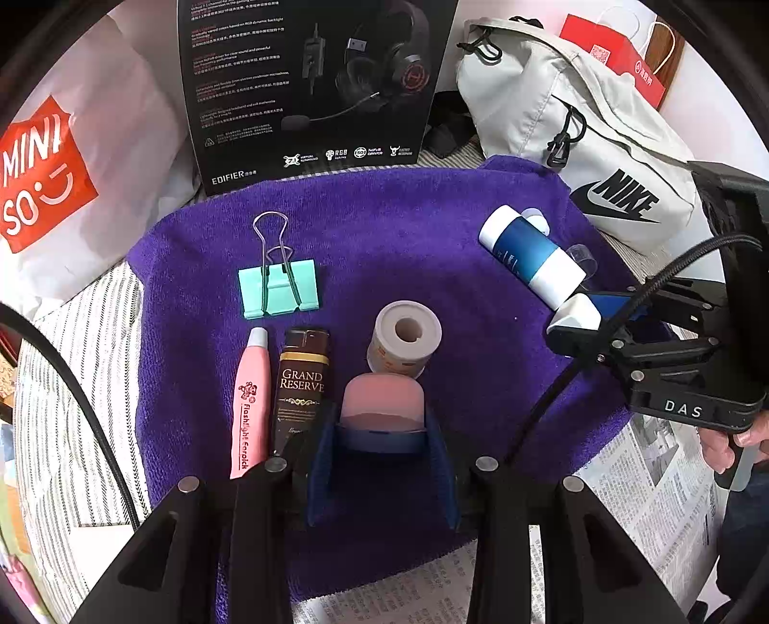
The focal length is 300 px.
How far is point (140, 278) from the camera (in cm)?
13.0
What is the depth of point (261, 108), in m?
0.160
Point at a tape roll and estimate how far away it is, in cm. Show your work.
Location: (407, 330)
Opposite edges: (373, 331), (436, 348)
Size in pixels = √((436 − 373)² + (348 − 331)²) = 65 px
True size ≈ 2.7 cm
Distance from the camera = focal length × true size ÷ size in pixels = 300 × 2.7 ÷ 65 = 12.5 cm
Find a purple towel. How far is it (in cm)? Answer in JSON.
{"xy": [388, 234], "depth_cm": 19.2}
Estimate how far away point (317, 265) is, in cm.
17.3
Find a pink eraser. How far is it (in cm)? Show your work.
Location: (380, 402)
Opposite edges: (342, 400), (424, 403)
Size in pixels = √((424 − 342)² + (403 − 400)²) = 82 px
True size ≈ 3.2 cm
Distance from the camera = focal length × true size ÷ size in pixels = 300 × 3.2 ÷ 82 = 11.7 cm
